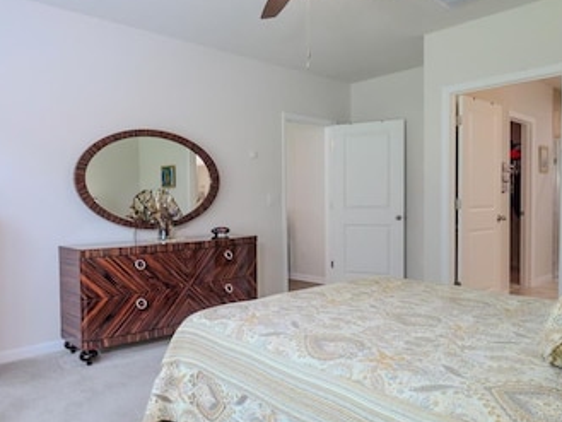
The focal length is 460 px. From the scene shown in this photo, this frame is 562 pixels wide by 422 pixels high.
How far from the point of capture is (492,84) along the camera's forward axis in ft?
12.9

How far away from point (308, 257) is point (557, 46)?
142 inches

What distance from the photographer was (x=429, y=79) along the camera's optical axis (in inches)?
167

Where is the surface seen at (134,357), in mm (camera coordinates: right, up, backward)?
(-1055, -1049, -3150)

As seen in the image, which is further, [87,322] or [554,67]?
[554,67]

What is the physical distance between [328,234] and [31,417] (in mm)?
3888

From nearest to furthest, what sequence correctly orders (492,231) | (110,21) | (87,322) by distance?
1. (87,322)
2. (110,21)
3. (492,231)

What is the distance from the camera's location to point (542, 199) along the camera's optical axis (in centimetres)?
608

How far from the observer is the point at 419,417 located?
114 centimetres

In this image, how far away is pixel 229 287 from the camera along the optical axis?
12.6 ft

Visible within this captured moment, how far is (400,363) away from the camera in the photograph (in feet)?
4.39

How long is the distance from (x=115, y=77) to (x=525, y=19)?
3.16 meters

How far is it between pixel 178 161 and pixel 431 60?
237 cm

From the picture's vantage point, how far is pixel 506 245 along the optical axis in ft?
16.5

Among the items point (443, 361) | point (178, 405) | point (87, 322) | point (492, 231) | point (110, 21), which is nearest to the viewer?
point (443, 361)

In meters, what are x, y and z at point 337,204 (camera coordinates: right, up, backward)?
(0.63, 0.07, -5.48)

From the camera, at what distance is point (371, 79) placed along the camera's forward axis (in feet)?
18.3

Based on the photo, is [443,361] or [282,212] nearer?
[443,361]

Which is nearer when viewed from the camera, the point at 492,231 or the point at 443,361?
the point at 443,361

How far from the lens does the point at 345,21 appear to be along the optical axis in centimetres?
375

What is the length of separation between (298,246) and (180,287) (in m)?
3.07

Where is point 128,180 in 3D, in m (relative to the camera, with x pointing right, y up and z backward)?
(-1.27, 0.25, -3.70)

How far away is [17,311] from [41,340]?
0.29m
